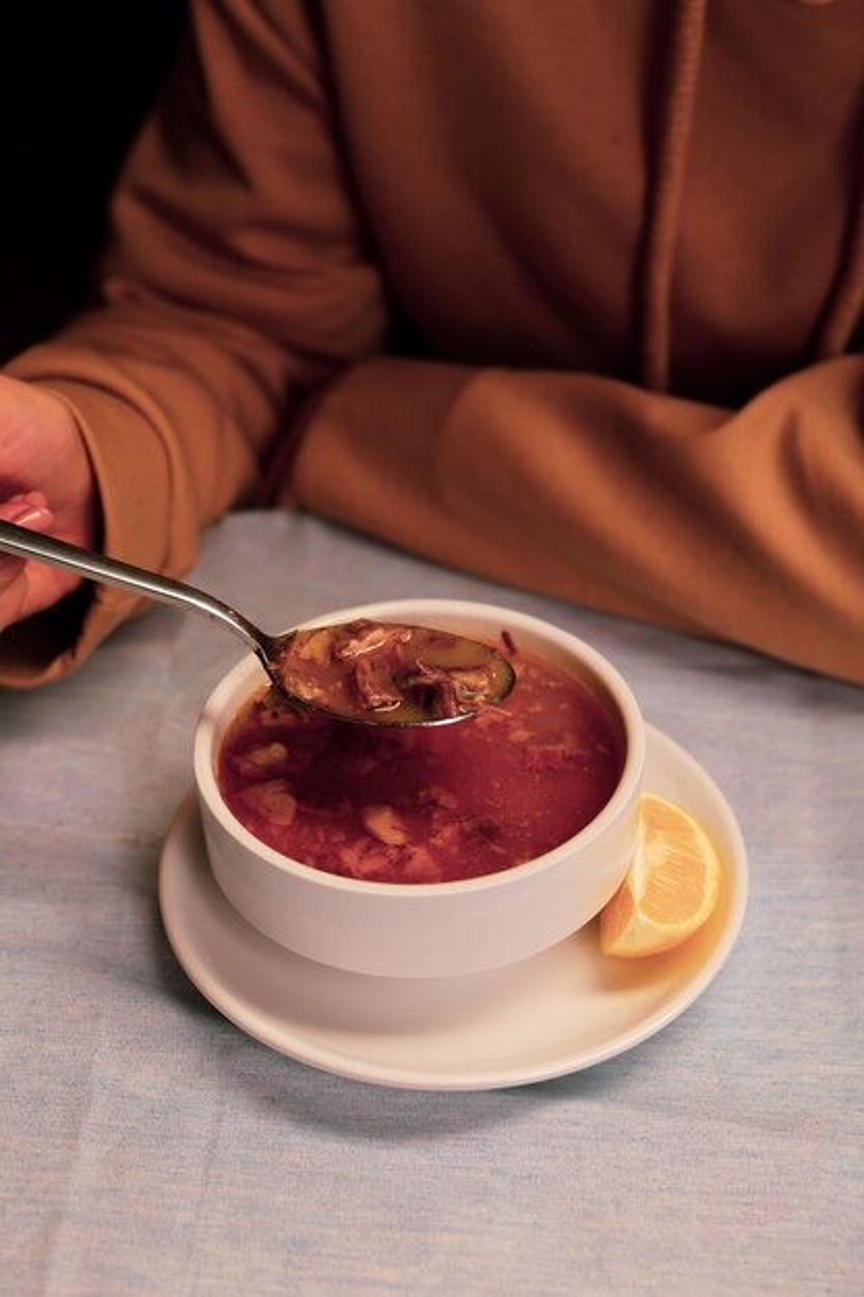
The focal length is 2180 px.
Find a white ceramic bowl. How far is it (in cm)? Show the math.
Pixel: (427, 906)
Endpoints: (220, 885), (639, 786)
Apparent span = sqrt((639 - 220)^2 + (885 - 786)^2) = 431 px
Actual span: about 11.1 cm
Distance from the camera = focal length * actual span / apparent span = 2180 * 11.1 / 431 = 56.1 cm
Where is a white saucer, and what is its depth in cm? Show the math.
Pixel: (454, 1012)
Endpoints: (202, 991), (728, 954)
Apparent span = sqrt((728 - 202)^2 + (991 - 954)^2) = 527 px
Actual span: about 14.0 cm
Distance from the camera = focal length * actual span / apparent span = 2180 * 14.0 / 527 = 57.9 cm
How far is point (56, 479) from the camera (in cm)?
69.8
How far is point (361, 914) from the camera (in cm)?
55.3
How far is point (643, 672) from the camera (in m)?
0.729
